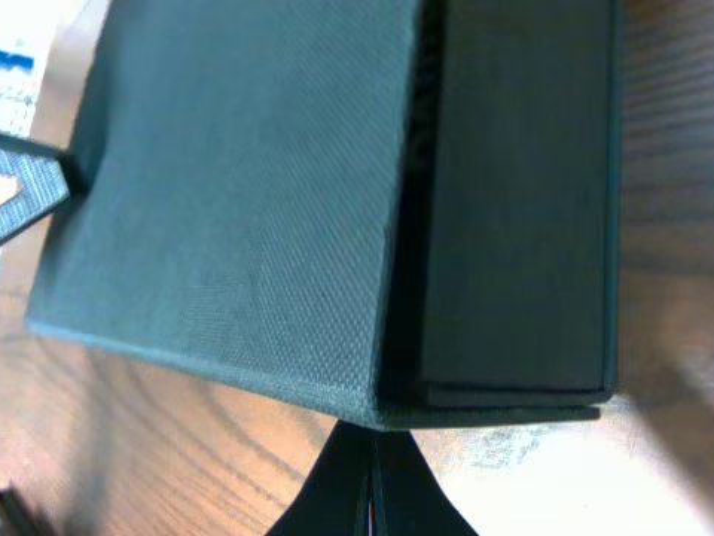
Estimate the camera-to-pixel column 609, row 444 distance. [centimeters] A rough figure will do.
12 centimeters.
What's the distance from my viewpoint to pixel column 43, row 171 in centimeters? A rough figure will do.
16 centimeters.
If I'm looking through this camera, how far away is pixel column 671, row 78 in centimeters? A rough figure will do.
12 centimeters.
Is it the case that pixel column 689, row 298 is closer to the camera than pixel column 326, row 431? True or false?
True.
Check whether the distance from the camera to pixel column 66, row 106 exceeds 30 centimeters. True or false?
True.
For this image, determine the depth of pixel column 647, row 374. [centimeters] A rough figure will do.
12 centimeters.
